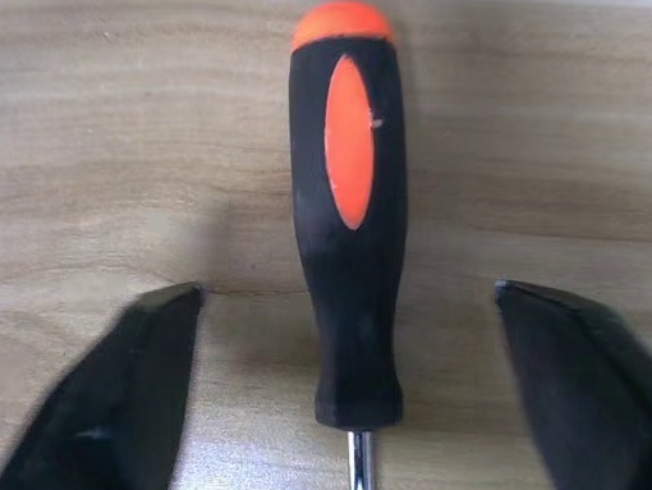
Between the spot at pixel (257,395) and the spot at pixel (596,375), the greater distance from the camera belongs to the spot at pixel (257,395).
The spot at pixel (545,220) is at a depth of 12.4 cm.
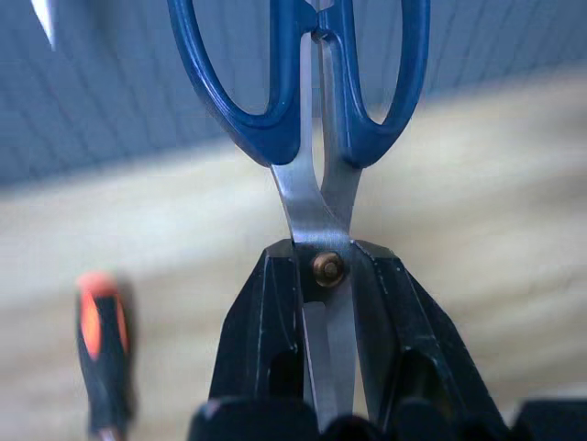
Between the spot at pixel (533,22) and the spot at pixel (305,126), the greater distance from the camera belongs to the spot at pixel (533,22).
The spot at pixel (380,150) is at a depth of 10.1 cm.
